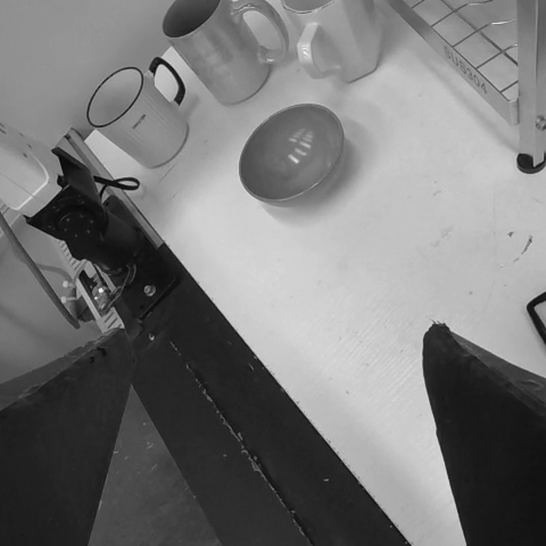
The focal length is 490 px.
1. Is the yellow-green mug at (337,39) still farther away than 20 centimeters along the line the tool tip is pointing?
Yes
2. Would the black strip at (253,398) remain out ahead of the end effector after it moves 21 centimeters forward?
No
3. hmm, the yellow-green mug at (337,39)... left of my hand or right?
Right
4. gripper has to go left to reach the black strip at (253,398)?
Yes
